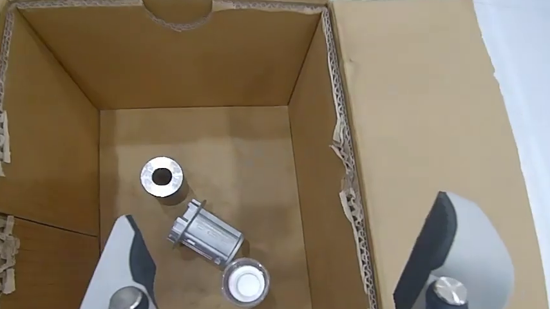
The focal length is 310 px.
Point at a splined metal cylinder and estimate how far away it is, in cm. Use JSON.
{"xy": [160, 176], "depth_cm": 29.8}
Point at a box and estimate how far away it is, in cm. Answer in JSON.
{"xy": [169, 16], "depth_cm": 23.7}
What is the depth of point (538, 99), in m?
1.37
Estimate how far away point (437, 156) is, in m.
0.22
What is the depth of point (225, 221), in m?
0.31
